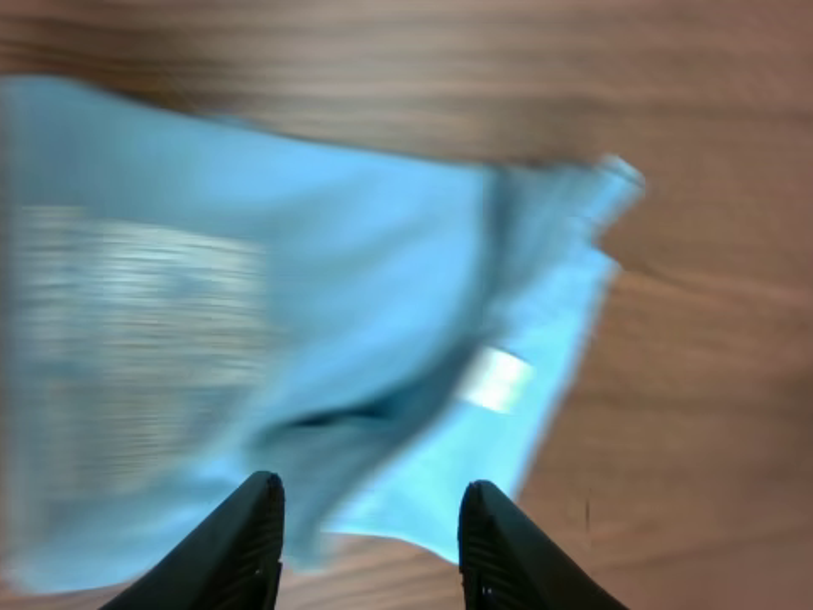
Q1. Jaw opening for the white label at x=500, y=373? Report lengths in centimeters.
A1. Approximately 2.9 cm

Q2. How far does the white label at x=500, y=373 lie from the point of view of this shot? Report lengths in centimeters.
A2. Approximately 26.1 cm

